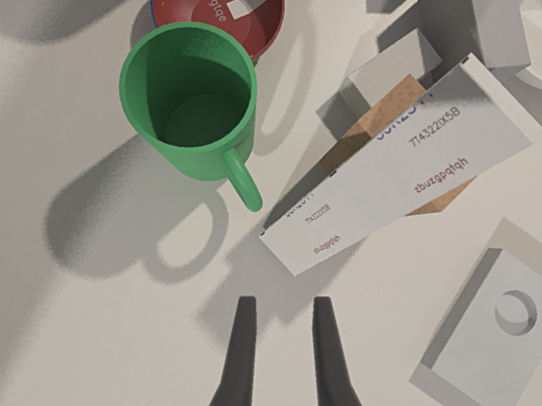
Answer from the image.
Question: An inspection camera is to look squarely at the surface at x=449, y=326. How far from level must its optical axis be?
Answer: 1 degree

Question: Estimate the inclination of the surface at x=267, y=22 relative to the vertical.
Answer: 51 degrees

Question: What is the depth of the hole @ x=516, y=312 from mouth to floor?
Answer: 7 millimetres

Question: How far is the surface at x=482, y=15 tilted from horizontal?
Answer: 0 degrees

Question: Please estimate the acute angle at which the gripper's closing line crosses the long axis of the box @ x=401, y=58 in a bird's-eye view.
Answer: 36 degrees

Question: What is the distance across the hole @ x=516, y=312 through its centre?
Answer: 33 millimetres

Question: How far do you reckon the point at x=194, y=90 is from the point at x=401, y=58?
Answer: 156 millimetres

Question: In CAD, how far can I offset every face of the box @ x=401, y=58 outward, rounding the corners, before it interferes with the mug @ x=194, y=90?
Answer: 74 millimetres

